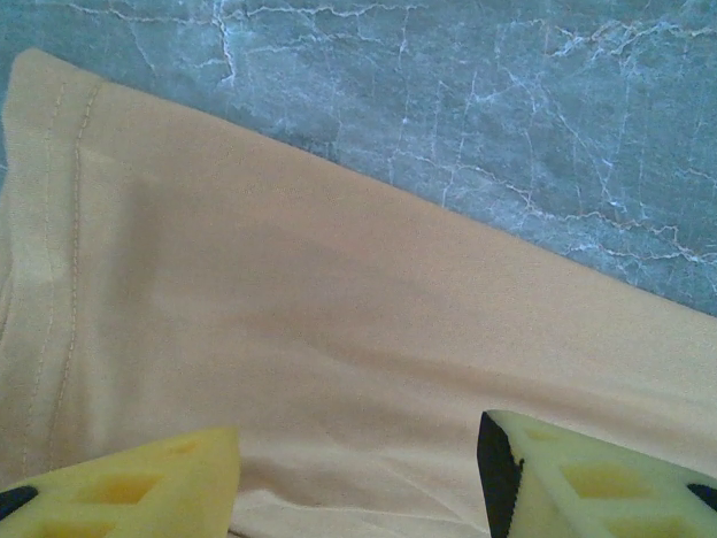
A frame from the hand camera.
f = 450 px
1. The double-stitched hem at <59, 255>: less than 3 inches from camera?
nope
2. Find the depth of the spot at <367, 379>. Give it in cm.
14.5 centimeters
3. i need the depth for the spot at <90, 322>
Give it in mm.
128 millimeters
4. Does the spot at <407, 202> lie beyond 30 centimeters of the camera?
nope
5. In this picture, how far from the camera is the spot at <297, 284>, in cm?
13.4 centimeters
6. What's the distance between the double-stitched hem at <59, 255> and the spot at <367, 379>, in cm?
9.7 centimeters
